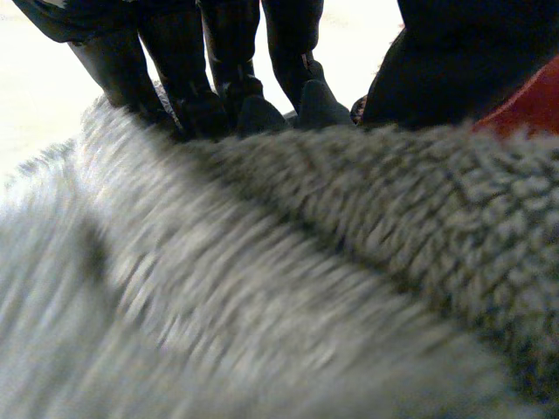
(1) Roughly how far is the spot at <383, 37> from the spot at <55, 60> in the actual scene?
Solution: 17.6 inches
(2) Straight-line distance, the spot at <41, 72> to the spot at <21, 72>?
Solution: 0.9 inches
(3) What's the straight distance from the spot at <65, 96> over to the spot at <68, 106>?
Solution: 0.5 inches
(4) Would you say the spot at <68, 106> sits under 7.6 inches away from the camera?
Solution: no
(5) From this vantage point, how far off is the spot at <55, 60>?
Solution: 16.6 inches
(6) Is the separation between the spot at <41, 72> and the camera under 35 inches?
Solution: yes
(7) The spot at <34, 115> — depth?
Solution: 16.8 inches
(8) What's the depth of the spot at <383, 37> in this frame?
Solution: 19.8 inches
